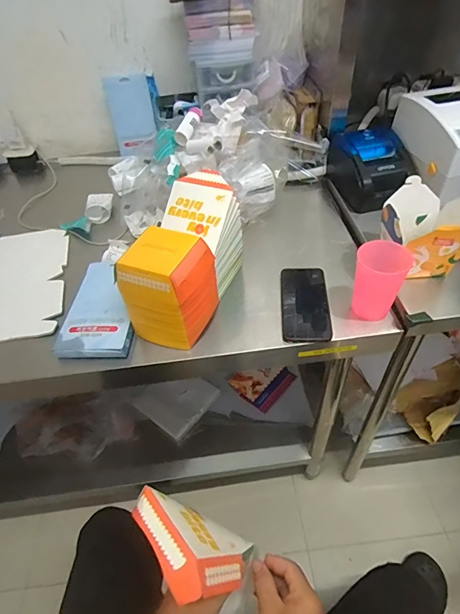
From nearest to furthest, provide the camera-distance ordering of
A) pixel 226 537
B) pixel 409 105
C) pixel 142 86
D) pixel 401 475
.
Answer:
pixel 226 537 → pixel 409 105 → pixel 142 86 → pixel 401 475

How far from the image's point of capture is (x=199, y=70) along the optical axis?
0.88 metres

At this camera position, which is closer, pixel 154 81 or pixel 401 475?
pixel 154 81

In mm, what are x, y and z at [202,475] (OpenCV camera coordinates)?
(-81, 488, 1097)

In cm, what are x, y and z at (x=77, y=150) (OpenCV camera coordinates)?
(-46.8, -47.9, 116.4)

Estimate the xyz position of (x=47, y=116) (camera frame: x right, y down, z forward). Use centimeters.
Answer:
(-49.7, -51.7, 103.1)

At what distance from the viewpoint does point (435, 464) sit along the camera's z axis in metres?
1.21

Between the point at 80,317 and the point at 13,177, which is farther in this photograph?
the point at 13,177

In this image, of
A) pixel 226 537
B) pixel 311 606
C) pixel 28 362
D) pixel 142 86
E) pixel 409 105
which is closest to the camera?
pixel 311 606

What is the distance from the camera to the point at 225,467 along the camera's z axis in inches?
43.36

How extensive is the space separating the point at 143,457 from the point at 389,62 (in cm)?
152.2

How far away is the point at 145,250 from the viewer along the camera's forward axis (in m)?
0.55

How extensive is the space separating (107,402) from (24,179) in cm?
72.0

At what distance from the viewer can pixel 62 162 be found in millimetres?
1100

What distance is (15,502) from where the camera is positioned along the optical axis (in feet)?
3.54

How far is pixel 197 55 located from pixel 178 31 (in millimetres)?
184

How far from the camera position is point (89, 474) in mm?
1088

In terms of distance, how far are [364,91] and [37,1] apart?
3.077 feet

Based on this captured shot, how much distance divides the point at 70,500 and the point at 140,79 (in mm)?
1187

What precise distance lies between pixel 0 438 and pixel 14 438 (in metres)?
0.07

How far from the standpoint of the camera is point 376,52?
1.26 meters

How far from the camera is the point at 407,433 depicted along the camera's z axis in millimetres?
1089

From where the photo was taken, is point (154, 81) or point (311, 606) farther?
point (154, 81)
